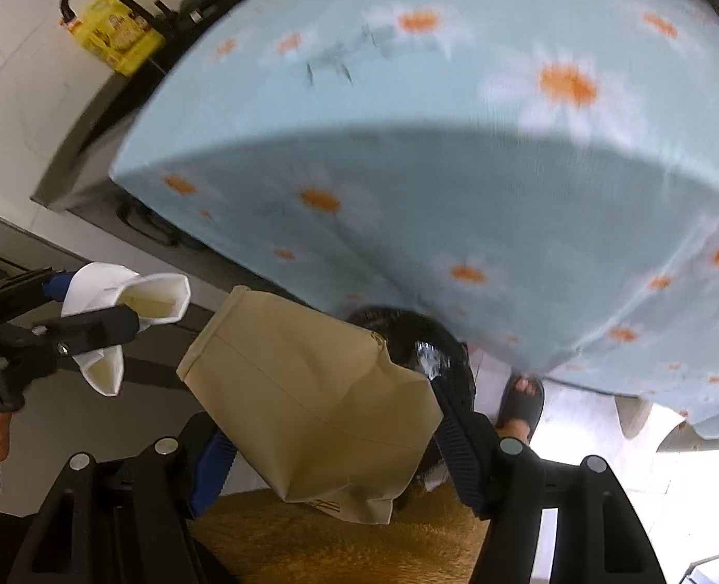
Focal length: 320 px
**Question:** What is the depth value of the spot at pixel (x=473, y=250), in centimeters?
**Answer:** About 15.4 cm.

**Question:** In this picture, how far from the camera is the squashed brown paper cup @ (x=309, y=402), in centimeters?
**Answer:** 8.3 cm, roughly.

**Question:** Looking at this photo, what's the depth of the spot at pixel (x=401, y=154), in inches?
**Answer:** About 4.1 in from the camera.

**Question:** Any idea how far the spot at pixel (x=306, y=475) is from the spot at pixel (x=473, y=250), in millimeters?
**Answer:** They're about 127 mm apart.

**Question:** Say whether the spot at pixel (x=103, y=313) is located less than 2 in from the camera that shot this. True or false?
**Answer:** False.

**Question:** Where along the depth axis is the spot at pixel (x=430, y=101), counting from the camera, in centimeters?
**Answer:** I'd say 8.5 cm.

